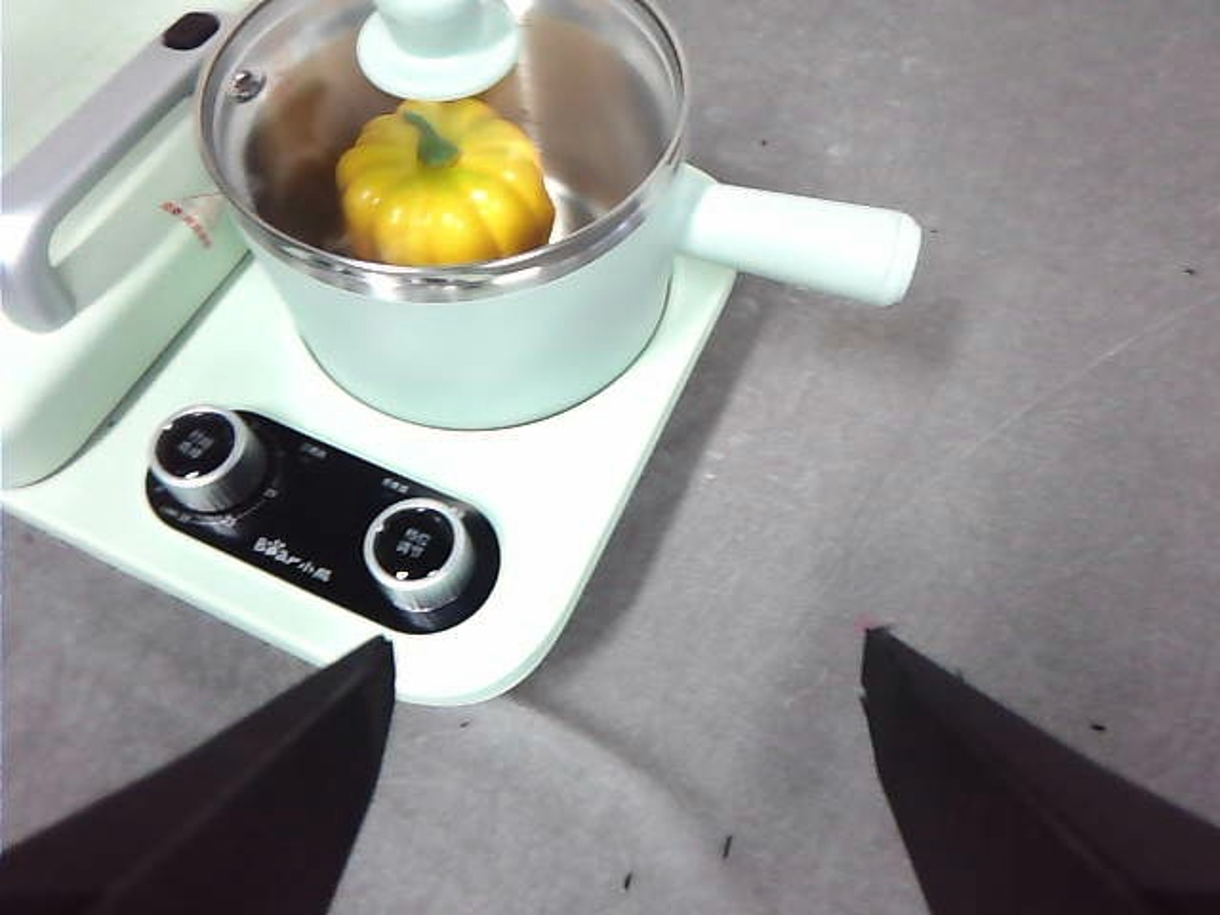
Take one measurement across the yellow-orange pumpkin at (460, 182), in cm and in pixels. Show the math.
Physical span ≈ 7.6 cm
Opposite edges: (338, 187), (542, 180)
Span in pixels = √((542 − 338)² + (187 − 180)²) = 204 px
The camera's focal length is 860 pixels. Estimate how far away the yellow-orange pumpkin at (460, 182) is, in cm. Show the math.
Depth = focal length × physical span / span in pixels = 860 × 7.6 / 204 = 32.0 cm
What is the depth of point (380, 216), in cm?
31.5
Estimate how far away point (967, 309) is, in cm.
42.1
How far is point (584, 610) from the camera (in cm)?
34.9
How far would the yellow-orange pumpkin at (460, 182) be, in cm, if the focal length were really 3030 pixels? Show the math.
Depth = focal length × physical span / span in pixels = 3030 × 7.6 / 204 = 112.9 cm
